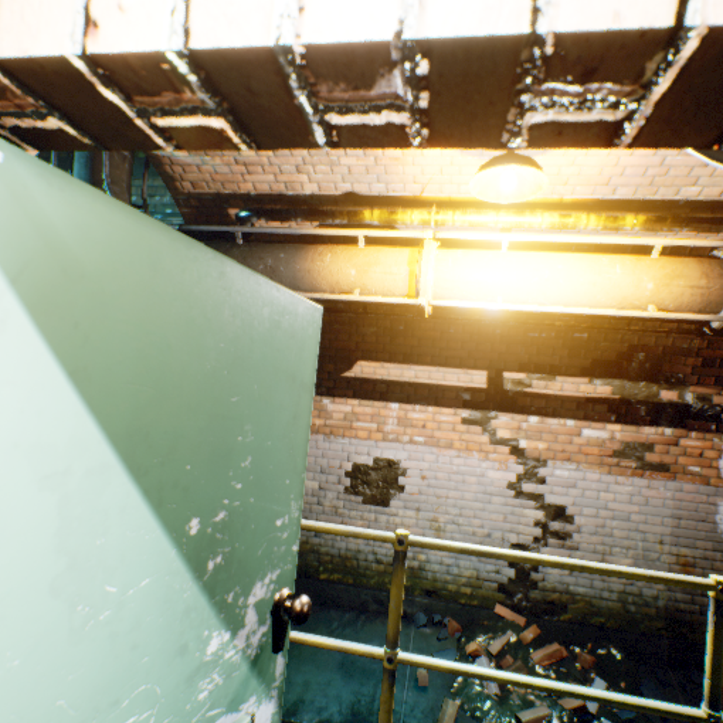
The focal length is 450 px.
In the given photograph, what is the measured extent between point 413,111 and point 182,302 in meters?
0.67

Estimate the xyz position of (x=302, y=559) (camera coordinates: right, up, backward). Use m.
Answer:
(-0.68, -2.33, -5.21)

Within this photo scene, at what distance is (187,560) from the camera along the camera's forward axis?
3.40ft

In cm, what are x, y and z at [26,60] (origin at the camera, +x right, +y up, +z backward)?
(-35, 32, -50)

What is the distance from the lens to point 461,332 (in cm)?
488

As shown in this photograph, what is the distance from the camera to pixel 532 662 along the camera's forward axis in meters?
4.24

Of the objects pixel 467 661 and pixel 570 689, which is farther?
pixel 467 661

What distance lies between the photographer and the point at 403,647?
177 inches

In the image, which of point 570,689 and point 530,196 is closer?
point 570,689

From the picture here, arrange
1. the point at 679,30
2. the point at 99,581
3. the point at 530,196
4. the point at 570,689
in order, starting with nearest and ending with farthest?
1. the point at 679,30
2. the point at 99,581
3. the point at 570,689
4. the point at 530,196

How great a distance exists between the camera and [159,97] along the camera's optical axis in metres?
0.54

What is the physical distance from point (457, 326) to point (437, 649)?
10.9 ft

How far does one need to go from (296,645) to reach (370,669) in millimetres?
791

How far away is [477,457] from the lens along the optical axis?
495 cm

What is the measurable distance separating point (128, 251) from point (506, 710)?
4.65 meters

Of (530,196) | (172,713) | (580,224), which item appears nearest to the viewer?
(172,713)

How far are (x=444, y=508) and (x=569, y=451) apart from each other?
58.0 inches

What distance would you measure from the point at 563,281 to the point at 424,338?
1.97 metres

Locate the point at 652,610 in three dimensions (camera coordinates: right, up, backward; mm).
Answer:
(2991, -2562, -4490)

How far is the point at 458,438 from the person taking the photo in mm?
4999

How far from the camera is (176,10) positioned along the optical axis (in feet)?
1.53

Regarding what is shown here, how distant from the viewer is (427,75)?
0.46 meters

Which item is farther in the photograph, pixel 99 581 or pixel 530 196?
pixel 530 196
